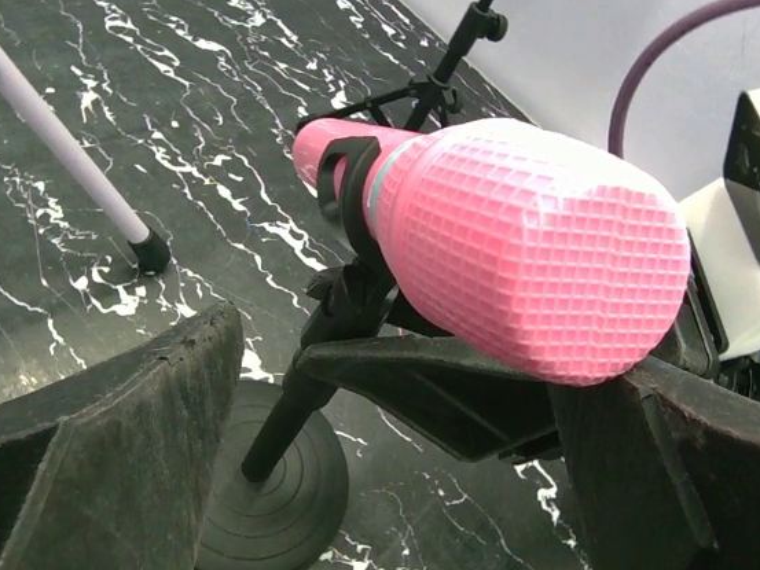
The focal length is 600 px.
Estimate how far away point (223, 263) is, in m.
0.412
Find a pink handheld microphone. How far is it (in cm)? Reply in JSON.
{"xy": [529, 232], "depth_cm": 8.5}
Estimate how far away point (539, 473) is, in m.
0.413
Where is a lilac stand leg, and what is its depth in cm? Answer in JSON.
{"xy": [81, 165], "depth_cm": 31.7}
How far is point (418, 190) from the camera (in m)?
0.108
